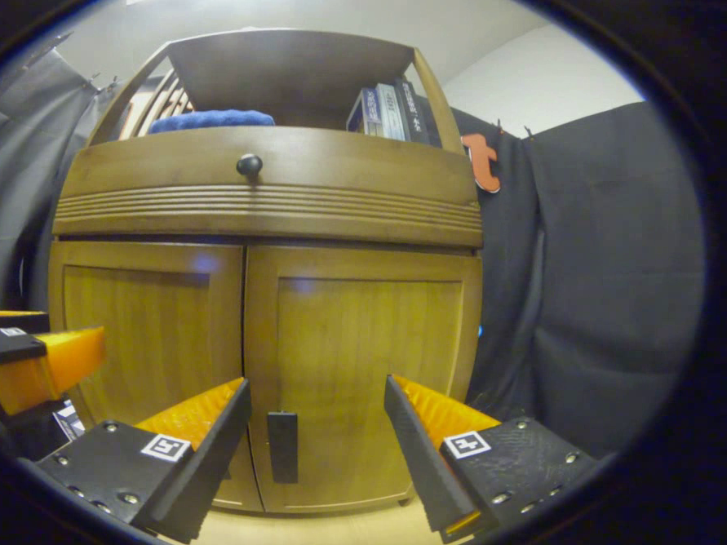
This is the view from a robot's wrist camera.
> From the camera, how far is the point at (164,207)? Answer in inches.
7.4
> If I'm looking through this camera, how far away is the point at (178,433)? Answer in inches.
2.6
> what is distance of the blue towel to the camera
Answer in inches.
9.3
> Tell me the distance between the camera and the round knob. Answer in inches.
8.2
